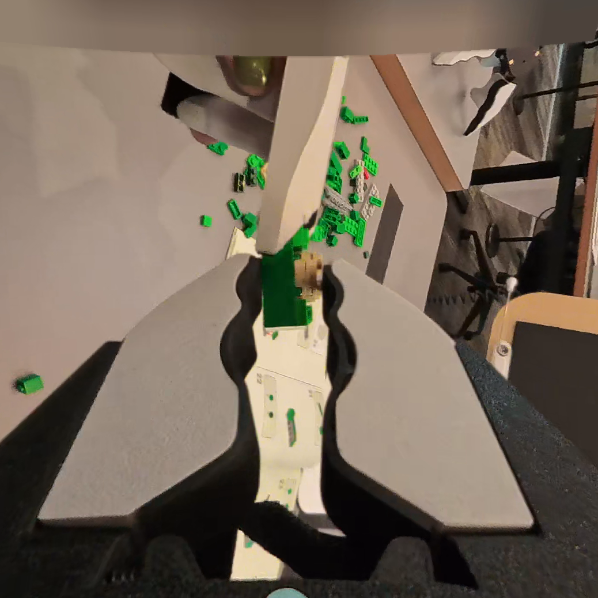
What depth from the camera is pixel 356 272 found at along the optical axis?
11.8 cm

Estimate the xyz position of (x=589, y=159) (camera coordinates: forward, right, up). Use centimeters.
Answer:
(176.0, 109.0, 52.7)

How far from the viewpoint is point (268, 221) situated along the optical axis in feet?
0.429

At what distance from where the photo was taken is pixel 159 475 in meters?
0.068

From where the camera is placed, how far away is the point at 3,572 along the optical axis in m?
0.056

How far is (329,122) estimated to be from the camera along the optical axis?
12.6cm

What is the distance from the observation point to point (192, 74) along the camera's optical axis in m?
0.131

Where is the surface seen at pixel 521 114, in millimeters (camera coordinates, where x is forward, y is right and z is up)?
(3676, 1748, 1457)

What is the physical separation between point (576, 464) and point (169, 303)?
0.083 meters

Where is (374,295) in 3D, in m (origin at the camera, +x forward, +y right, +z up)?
(0.110, 0.018, 0.001)

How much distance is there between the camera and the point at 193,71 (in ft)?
0.428

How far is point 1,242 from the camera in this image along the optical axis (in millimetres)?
253

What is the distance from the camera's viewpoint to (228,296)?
0.107 meters

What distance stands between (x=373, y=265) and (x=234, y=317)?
0.498 meters
